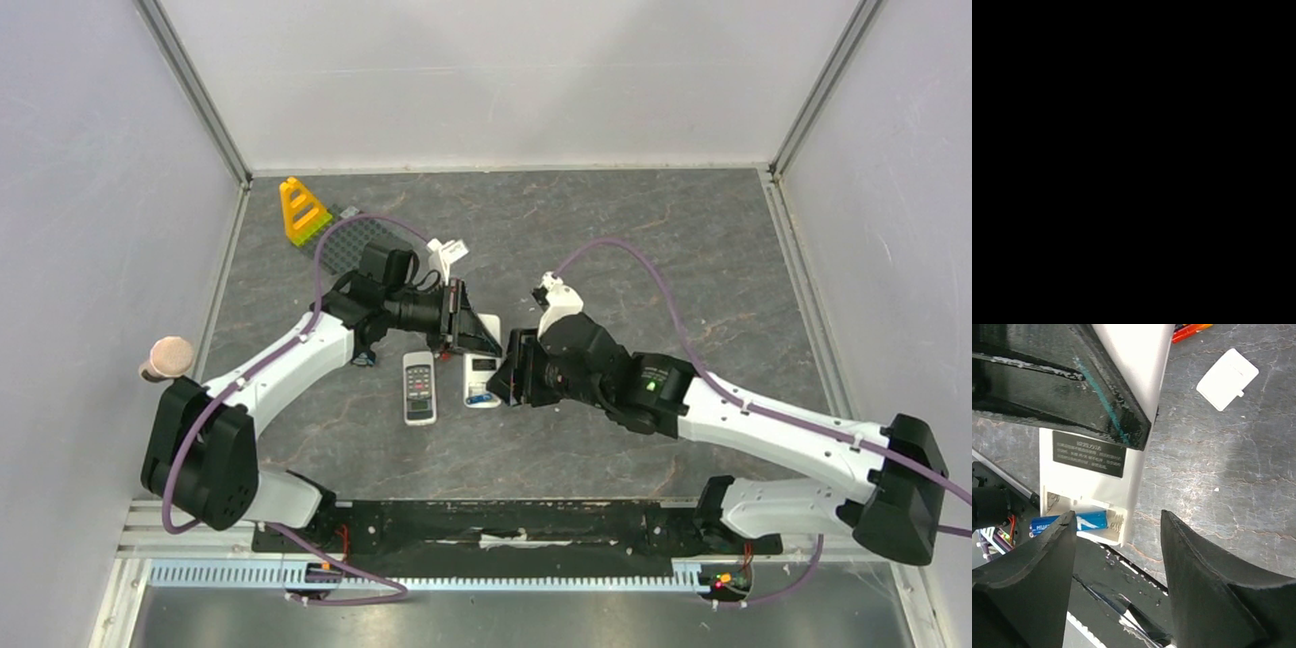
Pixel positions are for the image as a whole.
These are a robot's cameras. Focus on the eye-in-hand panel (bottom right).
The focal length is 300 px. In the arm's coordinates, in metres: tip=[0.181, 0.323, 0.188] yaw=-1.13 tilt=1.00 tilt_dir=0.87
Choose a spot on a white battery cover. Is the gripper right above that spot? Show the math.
White battery cover: at (1226, 379)
Where the gripper would land: (1128, 515)
Gap right in the picture ~ 0.012 m
Gap up in the picture ~ 0.114 m
Picture right, in the arm's axes = (cos(yaw), sin(yaw)) = (cos(-1.13), sin(-1.13)) = (0.427, -0.904)
Picture up, in the arm's axes = (-sin(yaw), cos(yaw)) = (0.904, 0.427)
Move = gap right * picture right + gap up * picture up = 0.012 * (0.427, -0.904) + 0.114 * (0.904, 0.427) = (0.108, 0.038) m
New position = tip + move = (0.181, 0.323) + (0.108, 0.038) = (0.289, 0.361) m
Length of the move = sqrt(0.108**2 + 0.038**2) = 0.114 m
Lined up (within 0.02 m)? 0.114 >= 0.02, so no
